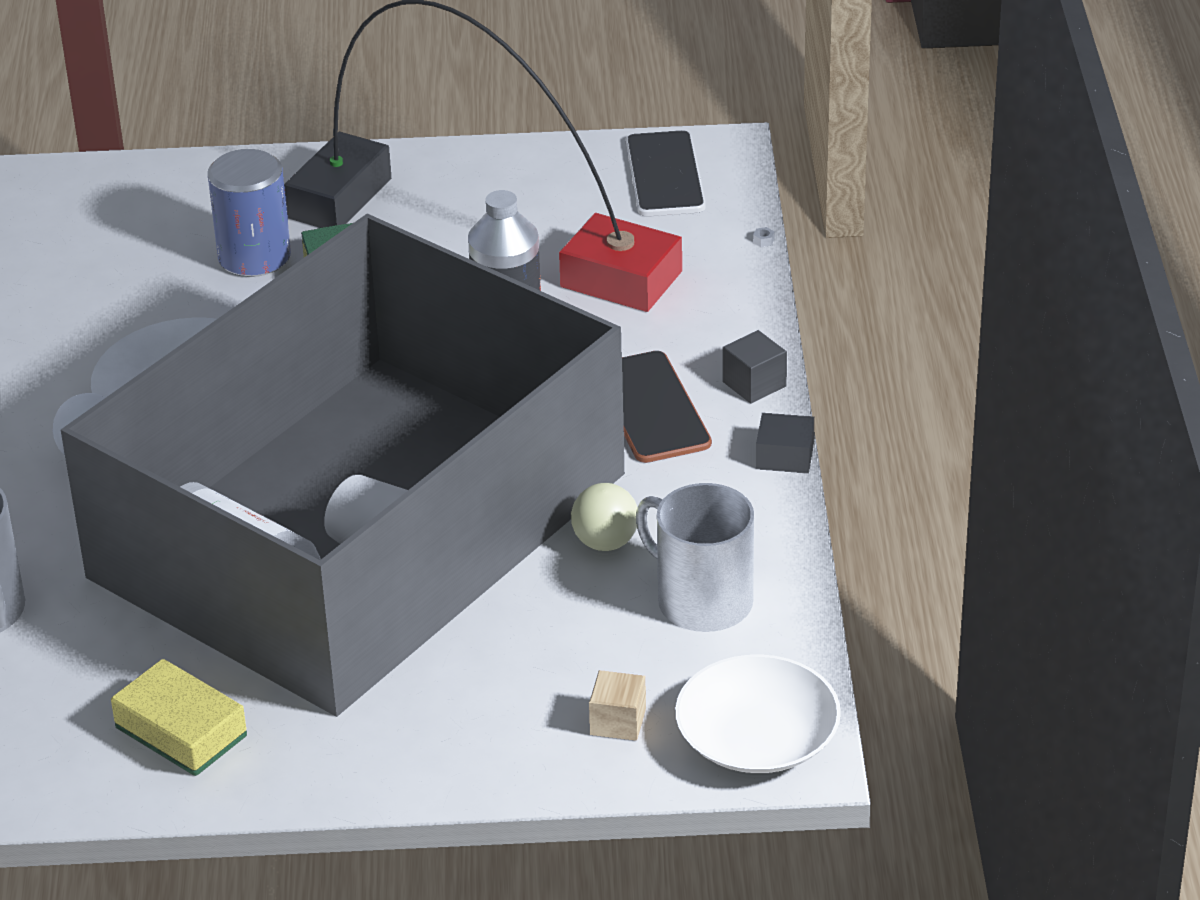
Q: In this picture, how far from the camera is pixel column 175, row 432?
A: Depth: 2.83 m.
Q: Say the depth of the nut located at column 763, row 237.
A: It's about 3.18 m away.
Q: Tell me the distance from the camera to the block located at column 754, row 366.
A: Estimated at 2.96 m.
Q: Estimate the camera's range to the can located at column 249, row 212.
A: Depth: 3.11 m.
Q: Distance of the phone located at column 665, row 173 from the lens?
A: It's about 3.27 m away.
